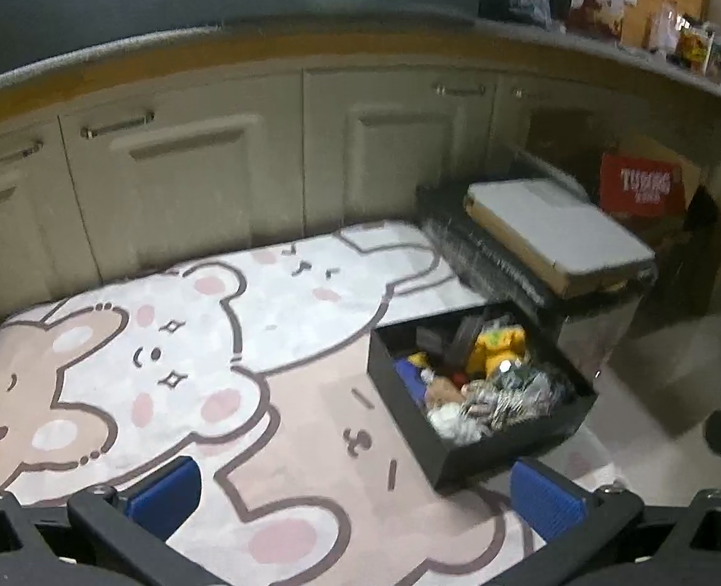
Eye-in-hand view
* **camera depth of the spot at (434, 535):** 38 cm
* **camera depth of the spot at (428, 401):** 47 cm
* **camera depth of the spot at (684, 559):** 6 cm
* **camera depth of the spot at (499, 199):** 68 cm
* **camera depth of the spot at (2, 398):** 48 cm
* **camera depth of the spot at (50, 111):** 49 cm
